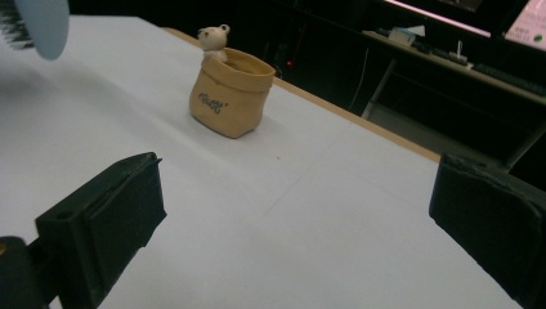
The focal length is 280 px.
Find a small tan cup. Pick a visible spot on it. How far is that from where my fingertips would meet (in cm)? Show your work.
Where the fingertips would meet: pixel (294, 170), depth: about 11.2 cm
Small tan cup: pixel (233, 81), depth: about 27.8 cm
Ahead = object depth - fingertip depth = 27.8 - 11.2 = 16.6 cm
Right of the fingertips: about -4.7 cm
Down from the fingertips: about -7.9 cm
Total distance = sqrt(ahead^2 + right^2 + down^2) = sqrt(16.6^2 + (-4.7)^2 + (-7.9)^2) = 19.0 cm
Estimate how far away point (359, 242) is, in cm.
23.5
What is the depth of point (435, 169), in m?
0.397
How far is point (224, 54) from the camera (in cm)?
29.1
